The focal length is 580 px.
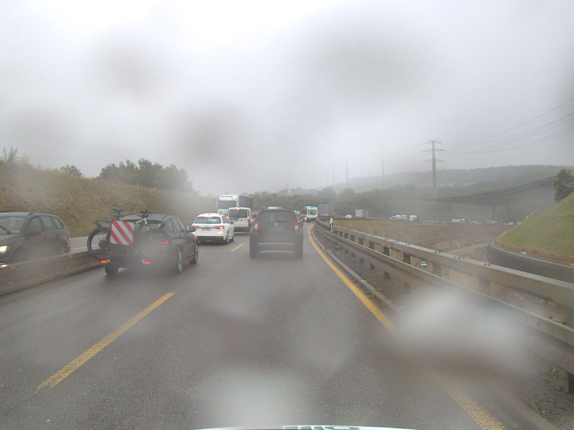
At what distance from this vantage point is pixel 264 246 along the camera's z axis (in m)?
18.7

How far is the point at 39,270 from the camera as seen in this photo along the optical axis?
44.1ft

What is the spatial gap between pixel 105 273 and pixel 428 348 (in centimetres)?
796

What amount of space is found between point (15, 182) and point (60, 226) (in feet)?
146

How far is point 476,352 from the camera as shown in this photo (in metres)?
6.05

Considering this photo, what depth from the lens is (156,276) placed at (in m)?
12.7

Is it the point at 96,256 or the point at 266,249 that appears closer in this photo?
the point at 96,256

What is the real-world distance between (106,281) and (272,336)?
20.9 ft

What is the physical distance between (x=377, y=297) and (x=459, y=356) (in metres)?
4.61

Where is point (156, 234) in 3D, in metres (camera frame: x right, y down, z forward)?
(-2.87, 0.40, 12.75)

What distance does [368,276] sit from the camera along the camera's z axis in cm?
1271

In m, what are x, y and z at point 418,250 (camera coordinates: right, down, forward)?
(2.17, 0.56, 9.62)

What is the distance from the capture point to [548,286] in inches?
199

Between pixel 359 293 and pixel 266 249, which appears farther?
pixel 266 249

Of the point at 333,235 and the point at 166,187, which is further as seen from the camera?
the point at 333,235

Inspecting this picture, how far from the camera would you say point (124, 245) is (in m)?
12.5

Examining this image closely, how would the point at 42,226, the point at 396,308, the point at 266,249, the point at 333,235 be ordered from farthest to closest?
the point at 333,235 > the point at 266,249 > the point at 42,226 > the point at 396,308

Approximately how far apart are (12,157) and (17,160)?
1.56 ft

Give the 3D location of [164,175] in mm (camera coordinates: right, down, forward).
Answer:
(-2730, -853, 12930)

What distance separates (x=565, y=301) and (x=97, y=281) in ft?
32.5

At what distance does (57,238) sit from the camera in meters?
11.9

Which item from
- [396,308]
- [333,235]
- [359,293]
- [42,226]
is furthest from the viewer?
[333,235]

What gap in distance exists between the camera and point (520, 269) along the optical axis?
5.94 metres
